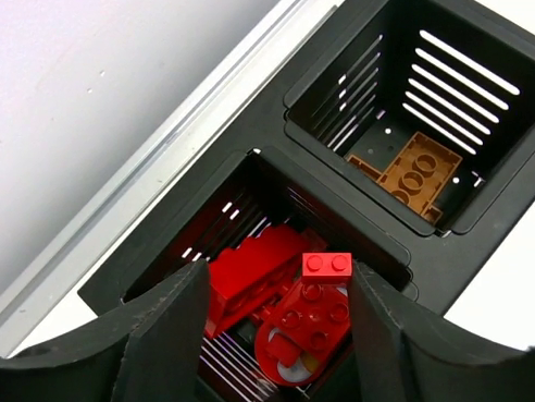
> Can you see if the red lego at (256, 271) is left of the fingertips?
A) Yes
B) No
A
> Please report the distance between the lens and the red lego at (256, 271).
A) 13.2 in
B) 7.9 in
B
